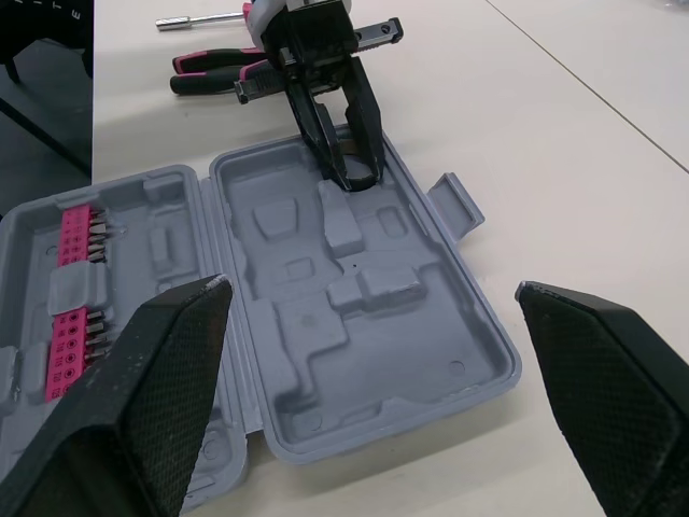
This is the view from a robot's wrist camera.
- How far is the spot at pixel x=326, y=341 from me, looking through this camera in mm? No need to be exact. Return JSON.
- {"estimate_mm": 213}
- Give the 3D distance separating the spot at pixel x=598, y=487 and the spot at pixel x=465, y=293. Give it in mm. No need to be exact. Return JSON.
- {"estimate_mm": 147}
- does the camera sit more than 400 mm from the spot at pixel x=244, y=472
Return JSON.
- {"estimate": false}
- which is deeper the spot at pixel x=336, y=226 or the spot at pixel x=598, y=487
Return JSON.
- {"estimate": "spot at pixel x=336, y=226"}
